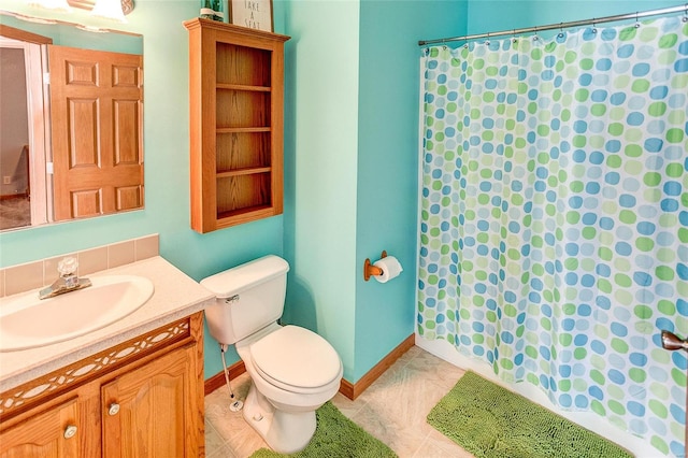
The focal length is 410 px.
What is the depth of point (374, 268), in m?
2.150
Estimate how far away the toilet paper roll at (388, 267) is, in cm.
215.6
